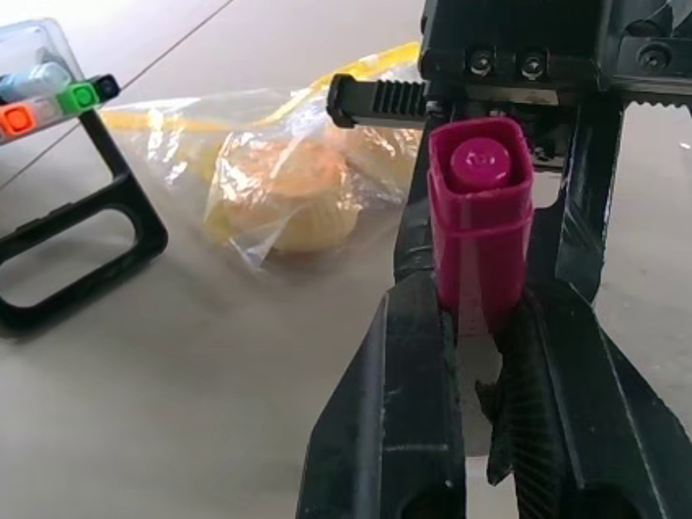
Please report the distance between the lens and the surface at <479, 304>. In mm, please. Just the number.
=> 82
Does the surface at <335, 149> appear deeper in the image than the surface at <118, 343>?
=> yes
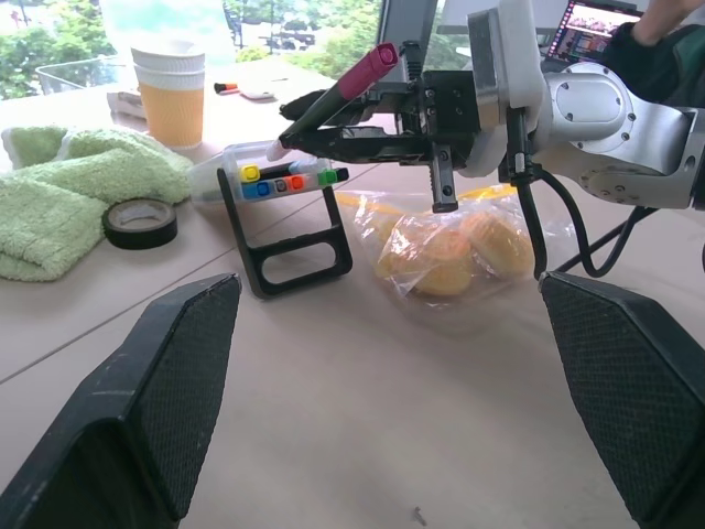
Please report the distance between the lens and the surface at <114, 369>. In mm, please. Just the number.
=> 61
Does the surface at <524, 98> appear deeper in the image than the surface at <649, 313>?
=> yes
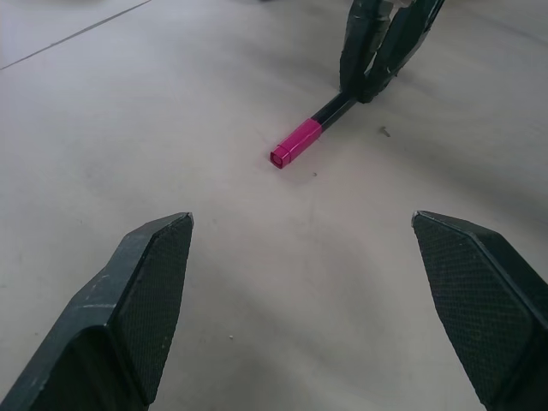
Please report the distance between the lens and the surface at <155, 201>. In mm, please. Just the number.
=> 147
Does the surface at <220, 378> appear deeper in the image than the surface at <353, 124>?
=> no
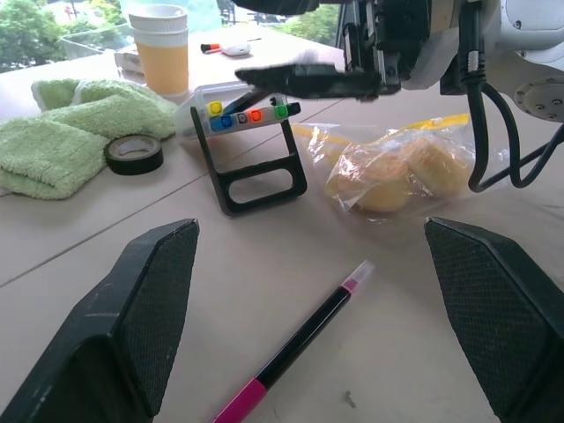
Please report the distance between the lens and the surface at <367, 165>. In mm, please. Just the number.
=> 296
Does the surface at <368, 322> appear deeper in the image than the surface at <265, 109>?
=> no
